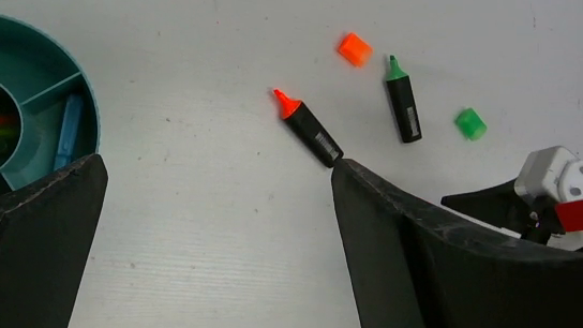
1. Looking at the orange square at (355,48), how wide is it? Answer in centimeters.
3.6 cm
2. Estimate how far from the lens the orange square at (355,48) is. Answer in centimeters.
45.0 cm
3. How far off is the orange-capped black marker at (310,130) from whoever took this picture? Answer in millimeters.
420 mm
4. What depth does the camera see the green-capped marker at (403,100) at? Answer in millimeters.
462 mm
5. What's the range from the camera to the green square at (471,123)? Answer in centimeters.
49.5 cm
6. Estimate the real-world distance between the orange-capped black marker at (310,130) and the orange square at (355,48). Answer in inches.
4.2 in
